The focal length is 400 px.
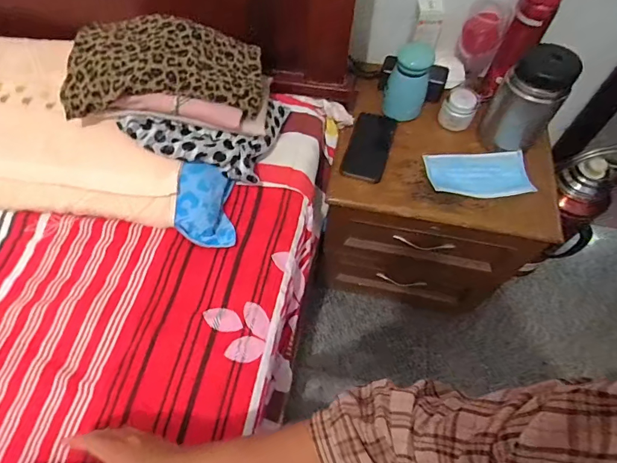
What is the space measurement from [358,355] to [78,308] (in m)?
0.706

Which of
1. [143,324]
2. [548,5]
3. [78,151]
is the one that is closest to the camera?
[143,324]

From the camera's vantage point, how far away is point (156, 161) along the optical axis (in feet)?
2.020

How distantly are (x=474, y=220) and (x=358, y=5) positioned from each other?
20.00 inches

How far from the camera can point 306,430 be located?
0.407 m

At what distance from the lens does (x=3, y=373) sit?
0.513 meters

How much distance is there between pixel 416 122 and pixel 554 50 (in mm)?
242

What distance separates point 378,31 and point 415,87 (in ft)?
0.627

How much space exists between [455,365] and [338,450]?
2.494ft

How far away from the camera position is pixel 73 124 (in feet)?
2.118

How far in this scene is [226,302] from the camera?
587 millimetres

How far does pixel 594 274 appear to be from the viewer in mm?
1264

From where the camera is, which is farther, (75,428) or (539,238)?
(539,238)

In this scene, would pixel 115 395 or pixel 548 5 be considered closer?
pixel 115 395

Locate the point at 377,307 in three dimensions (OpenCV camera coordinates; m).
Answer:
(0.183, 0.209, 1.097)

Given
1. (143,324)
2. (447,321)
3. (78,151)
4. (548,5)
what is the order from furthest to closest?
(447,321) > (548,5) > (78,151) > (143,324)

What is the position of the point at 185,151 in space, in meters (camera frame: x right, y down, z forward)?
(-0.187, -0.119, 0.591)

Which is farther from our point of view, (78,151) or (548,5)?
(548,5)

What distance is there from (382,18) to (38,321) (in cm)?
83.1

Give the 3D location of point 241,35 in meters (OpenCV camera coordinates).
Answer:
(-0.137, -0.388, 0.799)

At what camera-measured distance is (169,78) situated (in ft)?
1.894

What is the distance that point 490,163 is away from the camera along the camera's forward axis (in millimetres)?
753

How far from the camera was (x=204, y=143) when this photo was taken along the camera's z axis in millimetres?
618
